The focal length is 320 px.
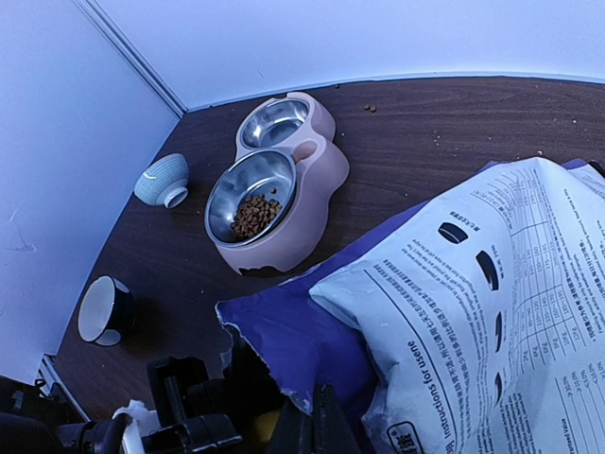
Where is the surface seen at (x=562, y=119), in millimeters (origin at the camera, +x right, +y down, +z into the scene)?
(341, -140, 317)

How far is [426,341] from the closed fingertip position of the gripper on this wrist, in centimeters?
4.4

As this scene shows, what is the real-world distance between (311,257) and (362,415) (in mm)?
285

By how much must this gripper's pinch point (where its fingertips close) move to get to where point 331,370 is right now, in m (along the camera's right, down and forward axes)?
(0.006, -0.009, 0.001)

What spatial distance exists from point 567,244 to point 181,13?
0.717 metres

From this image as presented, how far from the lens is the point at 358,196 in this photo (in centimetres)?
39.5

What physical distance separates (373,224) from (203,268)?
0.247 meters

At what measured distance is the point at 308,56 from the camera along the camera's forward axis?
543mm

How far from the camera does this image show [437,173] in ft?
1.192

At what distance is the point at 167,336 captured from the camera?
0.407 m

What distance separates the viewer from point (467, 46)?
0.408 metres

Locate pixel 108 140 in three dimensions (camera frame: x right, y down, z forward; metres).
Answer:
(-0.476, -0.202, 0.647)

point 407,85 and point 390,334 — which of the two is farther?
point 407,85

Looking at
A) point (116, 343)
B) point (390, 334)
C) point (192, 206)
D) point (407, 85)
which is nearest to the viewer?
point (390, 334)

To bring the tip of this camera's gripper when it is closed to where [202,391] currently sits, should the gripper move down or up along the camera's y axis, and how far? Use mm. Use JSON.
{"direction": "down", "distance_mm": 23}

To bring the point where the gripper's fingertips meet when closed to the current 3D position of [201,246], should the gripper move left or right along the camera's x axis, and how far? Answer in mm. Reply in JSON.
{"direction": "left", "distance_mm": 162}

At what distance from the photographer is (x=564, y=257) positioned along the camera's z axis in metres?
0.170

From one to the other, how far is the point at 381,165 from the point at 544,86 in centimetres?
29.0

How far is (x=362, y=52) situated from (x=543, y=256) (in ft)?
1.504

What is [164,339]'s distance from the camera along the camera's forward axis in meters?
0.407

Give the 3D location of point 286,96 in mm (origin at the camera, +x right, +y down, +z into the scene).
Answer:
(-33, -209, 495)

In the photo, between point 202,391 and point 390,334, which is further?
point 202,391

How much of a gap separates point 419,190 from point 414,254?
24.8 centimetres

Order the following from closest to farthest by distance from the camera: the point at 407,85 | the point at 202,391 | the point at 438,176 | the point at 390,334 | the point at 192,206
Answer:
the point at 390,334 < the point at 202,391 < the point at 438,176 < the point at 407,85 < the point at 192,206

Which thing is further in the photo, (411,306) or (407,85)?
(407,85)

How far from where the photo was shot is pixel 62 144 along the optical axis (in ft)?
1.798

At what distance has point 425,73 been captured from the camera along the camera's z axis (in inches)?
18.58
